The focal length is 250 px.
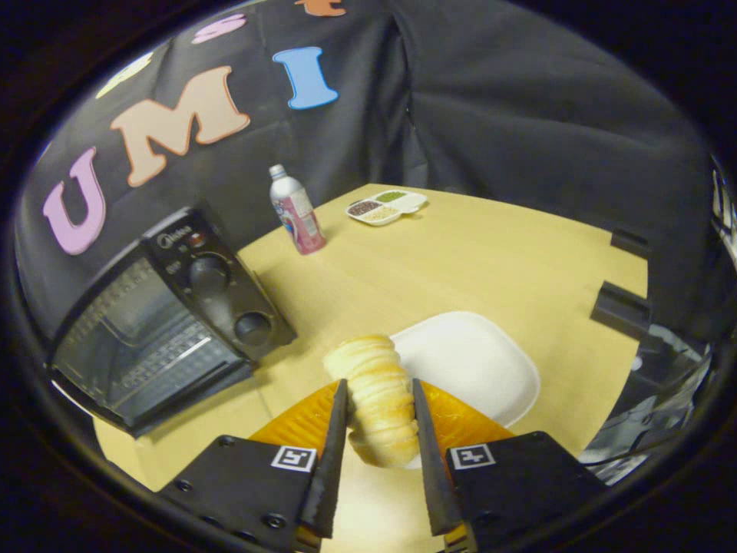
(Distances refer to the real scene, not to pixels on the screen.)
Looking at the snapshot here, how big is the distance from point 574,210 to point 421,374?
2.520 ft

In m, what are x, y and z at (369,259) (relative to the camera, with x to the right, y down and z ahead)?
(0.002, -0.030, 0.379)

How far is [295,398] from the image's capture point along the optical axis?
21.2 centimetres

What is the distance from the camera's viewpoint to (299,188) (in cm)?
42.5

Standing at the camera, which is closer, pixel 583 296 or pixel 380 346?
pixel 380 346

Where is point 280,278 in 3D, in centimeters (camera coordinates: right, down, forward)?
(-14.9, 0.3, 41.0)

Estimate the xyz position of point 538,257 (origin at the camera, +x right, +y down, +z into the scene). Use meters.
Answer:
(0.224, -0.031, 0.278)

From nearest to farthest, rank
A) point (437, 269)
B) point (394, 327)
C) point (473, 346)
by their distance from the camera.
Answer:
point (473, 346), point (394, 327), point (437, 269)

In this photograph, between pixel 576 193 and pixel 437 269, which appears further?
pixel 576 193

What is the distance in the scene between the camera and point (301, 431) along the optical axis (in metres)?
0.081

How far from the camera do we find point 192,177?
1.571ft

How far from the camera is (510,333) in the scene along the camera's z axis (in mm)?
206

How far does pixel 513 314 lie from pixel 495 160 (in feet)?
2.336

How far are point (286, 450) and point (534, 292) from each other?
28.0cm

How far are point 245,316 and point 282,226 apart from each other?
0.499 metres

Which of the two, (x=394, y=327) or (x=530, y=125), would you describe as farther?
(x=530, y=125)

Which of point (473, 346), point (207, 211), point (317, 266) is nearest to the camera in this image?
point (207, 211)

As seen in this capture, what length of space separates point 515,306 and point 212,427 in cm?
37.2

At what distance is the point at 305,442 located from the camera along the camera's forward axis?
0.236ft

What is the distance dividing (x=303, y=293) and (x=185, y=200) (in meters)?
0.485

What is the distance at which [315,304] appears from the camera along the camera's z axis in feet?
1.067

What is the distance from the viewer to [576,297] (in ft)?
0.682

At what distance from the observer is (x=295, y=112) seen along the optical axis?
1.801 feet
